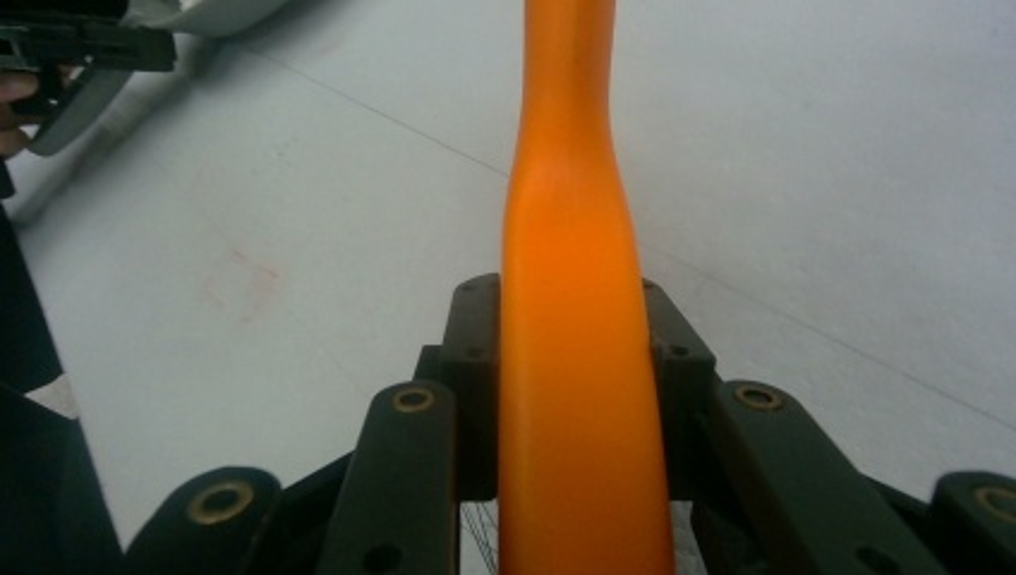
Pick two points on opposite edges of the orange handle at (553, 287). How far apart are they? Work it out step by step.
True size ≈ 2.2 cm
Edges: (504, 287), (640, 287)
Size in the image = 640 − 504 = 136 px
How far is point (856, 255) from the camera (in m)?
0.131
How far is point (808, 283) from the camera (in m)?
0.133
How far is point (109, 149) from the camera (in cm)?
35.1
